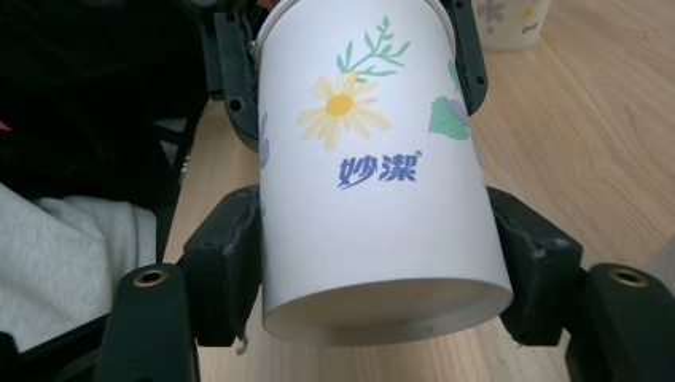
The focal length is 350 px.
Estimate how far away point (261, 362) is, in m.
0.194
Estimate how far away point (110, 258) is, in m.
0.281
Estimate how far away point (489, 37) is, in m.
0.311
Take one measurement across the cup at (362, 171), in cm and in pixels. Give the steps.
Physical size ≈ 5.3 cm
Opposite edges: (259, 175), (479, 167)
Size in pixels = √((479 - 259)² + (175 - 167)²) = 220 px
